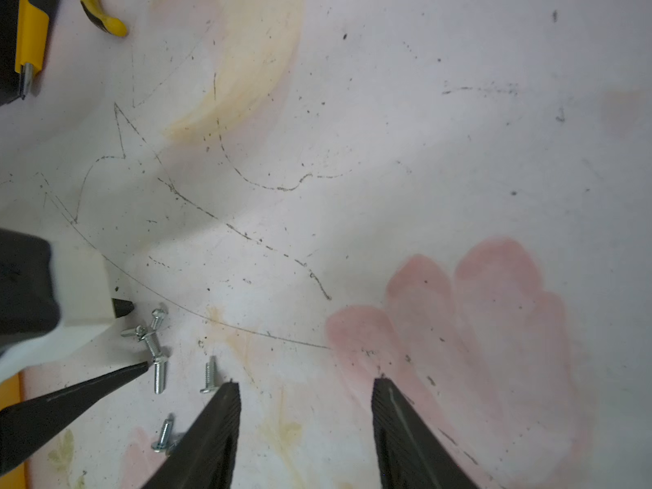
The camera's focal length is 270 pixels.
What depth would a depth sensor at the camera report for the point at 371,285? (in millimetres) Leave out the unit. 150
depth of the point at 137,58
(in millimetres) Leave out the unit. 217
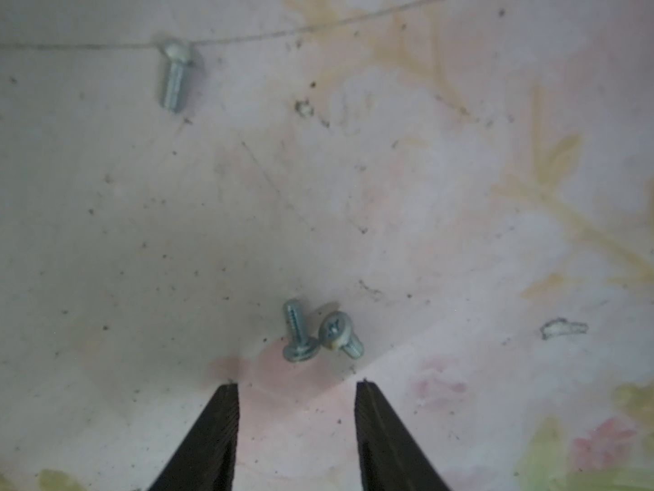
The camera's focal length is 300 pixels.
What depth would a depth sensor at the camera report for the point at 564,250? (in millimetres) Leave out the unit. 104
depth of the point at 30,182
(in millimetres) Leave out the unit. 68
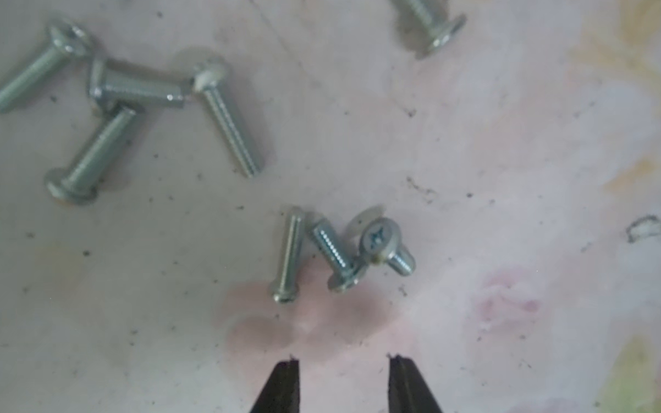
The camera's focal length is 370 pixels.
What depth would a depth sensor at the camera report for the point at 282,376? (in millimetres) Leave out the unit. 90
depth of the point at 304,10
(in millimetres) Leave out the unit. 70
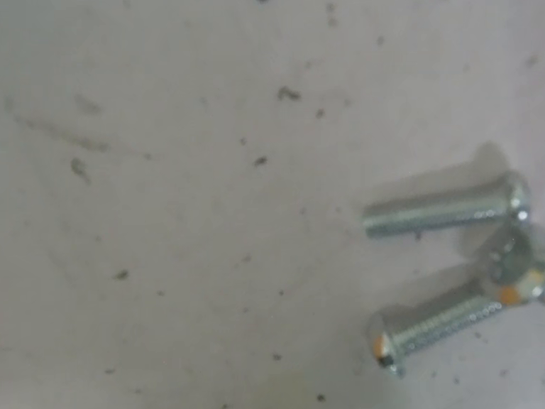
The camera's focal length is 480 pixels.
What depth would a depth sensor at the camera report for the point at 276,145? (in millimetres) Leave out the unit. 66
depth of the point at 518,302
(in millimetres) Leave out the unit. 70
